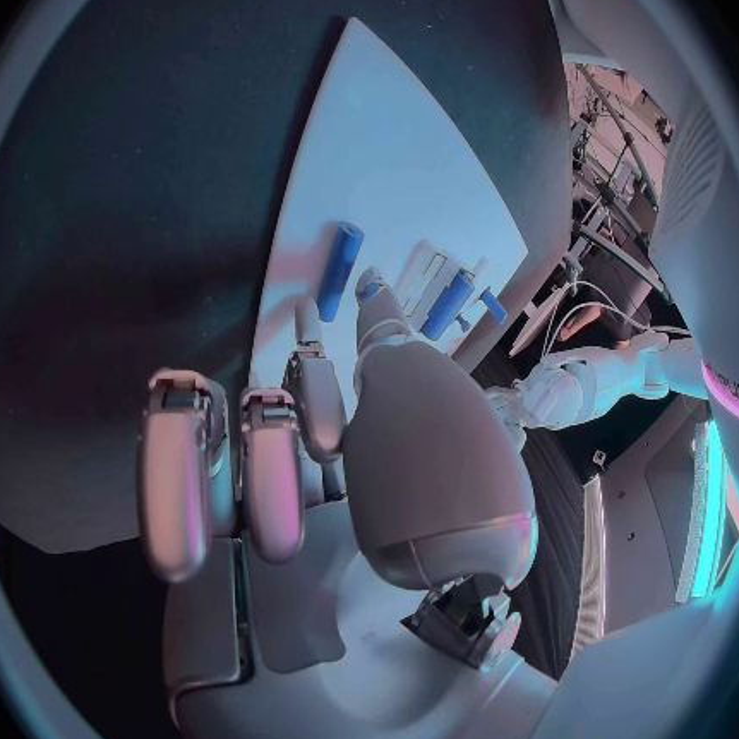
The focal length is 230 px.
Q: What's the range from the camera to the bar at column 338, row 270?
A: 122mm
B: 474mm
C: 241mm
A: A: 122mm
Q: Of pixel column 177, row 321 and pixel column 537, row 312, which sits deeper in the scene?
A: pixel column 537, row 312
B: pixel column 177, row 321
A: A: pixel column 537, row 312
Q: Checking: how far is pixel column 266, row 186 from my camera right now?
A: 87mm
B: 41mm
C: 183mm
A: A: 87mm
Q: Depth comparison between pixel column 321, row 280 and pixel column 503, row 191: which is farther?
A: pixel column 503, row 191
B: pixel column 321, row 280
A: A: pixel column 503, row 191
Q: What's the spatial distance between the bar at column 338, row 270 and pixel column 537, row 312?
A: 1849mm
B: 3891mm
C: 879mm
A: A: 1849mm
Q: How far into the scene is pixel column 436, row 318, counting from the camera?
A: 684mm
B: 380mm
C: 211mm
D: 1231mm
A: C: 211mm
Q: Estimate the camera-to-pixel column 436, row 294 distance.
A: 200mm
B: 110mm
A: A: 200mm
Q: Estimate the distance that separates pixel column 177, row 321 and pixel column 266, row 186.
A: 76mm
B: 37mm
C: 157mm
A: A: 76mm
